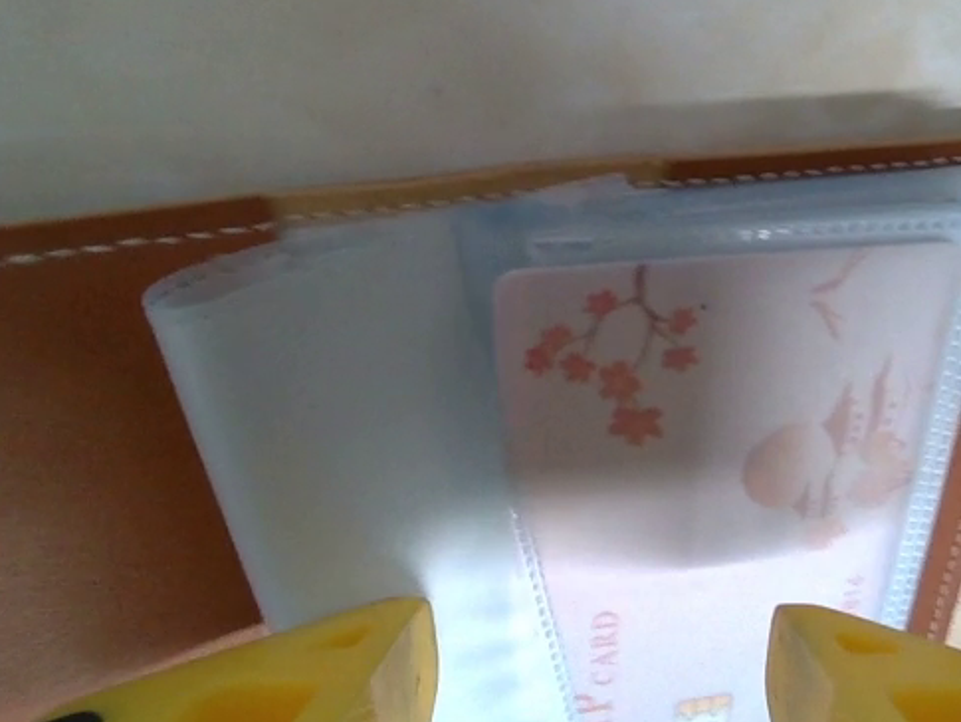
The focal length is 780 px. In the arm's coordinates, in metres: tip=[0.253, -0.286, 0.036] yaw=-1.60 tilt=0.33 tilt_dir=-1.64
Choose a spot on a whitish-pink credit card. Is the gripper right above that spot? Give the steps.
Whitish-pink credit card: pixel (747, 449)
Where the gripper would land: (580, 591)
Offset right in the picture ≈ 0.020 m
Offset up in the picture ≈ 0.020 m
Picture right, in the arm's axes = (cos(yaw), sin(yaw)) = (cos(-1.60), sin(-1.60)) = (-0.029, -1.000)
Picture up, in the arm's axes = (-sin(yaw), cos(yaw)) = (1.000, -0.029)
Move = offset right × picture right + offset up × picture up = 0.020 × (-0.029, -1.000) + 0.020 × (1.000, -0.029) = (0.019, -0.021) m
New position = tip + move = (0.253, -0.286) + (0.019, -0.021) = (0.272, -0.307) m
Length of the move = √(0.019² + (-0.021)²) = 0.028 m
Lined up (within 0.02 m)? 0.028 ≥ 0.02, so no
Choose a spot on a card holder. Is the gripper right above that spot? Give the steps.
Card holder: pixel (96, 449)
Where the gripper would land: (580, 591)
Offset right in the picture ≈ -0.053 m
Offset up in the picture ≈ 0.024 m
Picture right, in the arm's axes = (cos(yaw), sin(yaw)) = (cos(-1.60), sin(-1.60)) = (-0.029, -1.000)
Picture up, in the arm's axes = (-sin(yaw), cos(yaw)) = (1.000, -0.029)
Move = offset right × picture right + offset up × picture up = -0.053 × (-0.029, -1.000) + 0.024 × (1.000, -0.029) = (0.026, 0.052) m
New position = tip + move = (0.253, -0.286) + (0.026, 0.052) = (0.279, -0.234) m
Length of the move = √(0.026² + 0.052²) = 0.058 m
Lined up (within 0.02 m)? 0.058 ≥ 0.02, so no
